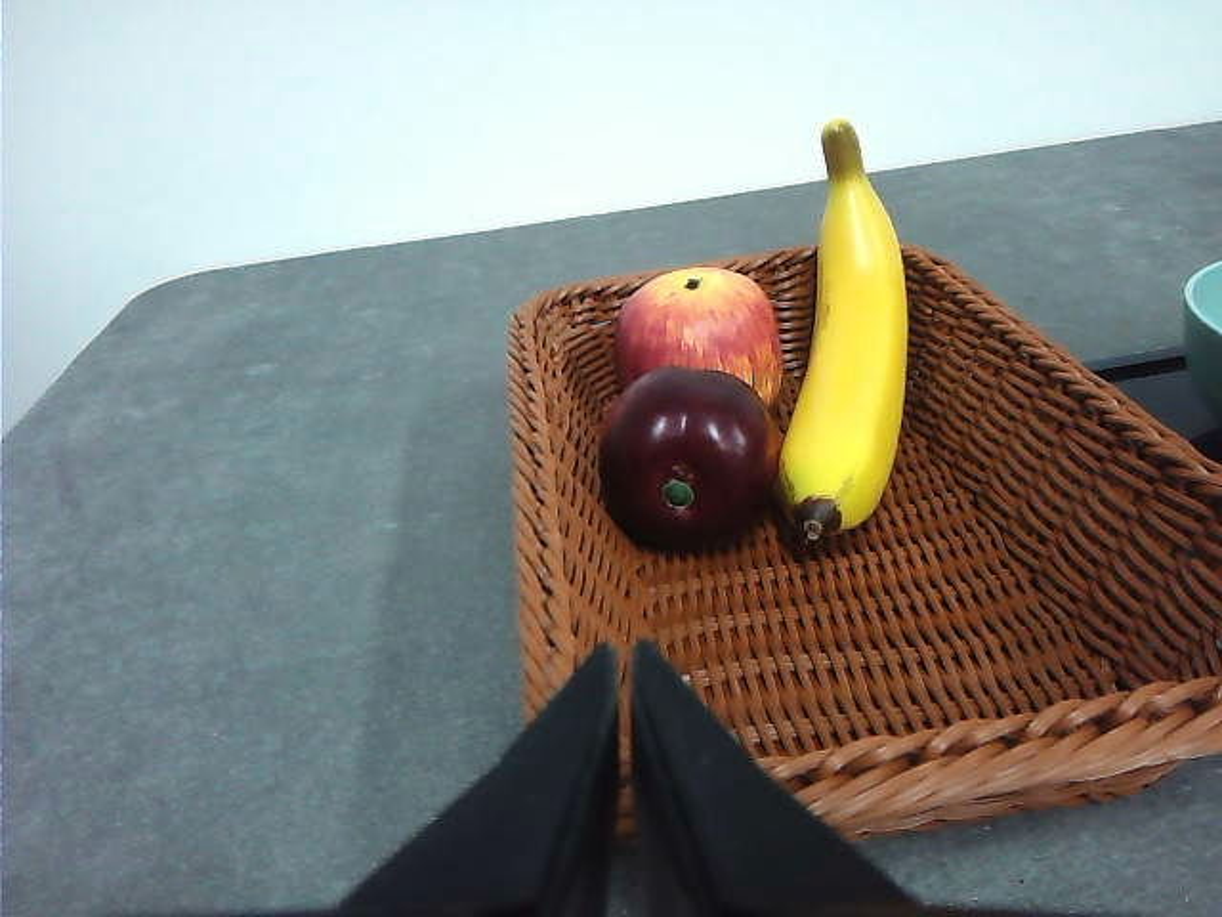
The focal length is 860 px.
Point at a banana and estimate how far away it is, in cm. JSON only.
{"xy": [842, 438], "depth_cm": 29.8}
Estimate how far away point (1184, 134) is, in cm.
70.9
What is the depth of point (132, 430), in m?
0.466
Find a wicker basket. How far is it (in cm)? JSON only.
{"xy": [999, 648], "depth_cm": 26.8}
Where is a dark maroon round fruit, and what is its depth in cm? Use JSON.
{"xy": [690, 447], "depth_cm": 29.0}
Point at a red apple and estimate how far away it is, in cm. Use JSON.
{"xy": [697, 316], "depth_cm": 33.8}
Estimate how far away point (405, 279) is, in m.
0.627
